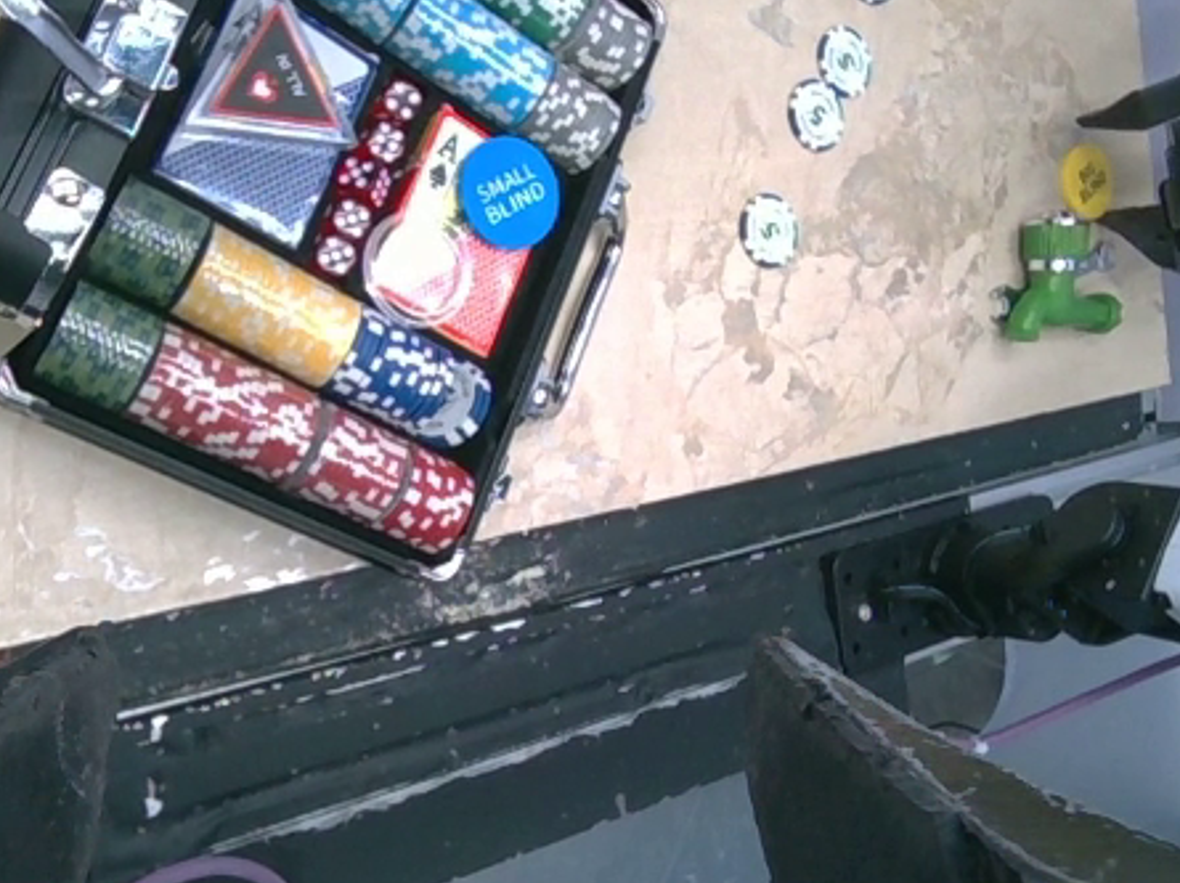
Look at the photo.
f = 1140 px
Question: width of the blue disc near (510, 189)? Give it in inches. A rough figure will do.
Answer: Maybe 2 inches.

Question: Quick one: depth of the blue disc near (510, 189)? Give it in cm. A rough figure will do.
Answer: The depth is 50 centimetres.

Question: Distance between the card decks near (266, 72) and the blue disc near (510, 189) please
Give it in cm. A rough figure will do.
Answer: 12 centimetres

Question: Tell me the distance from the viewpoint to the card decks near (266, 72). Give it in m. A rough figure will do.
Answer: 0.44 metres.

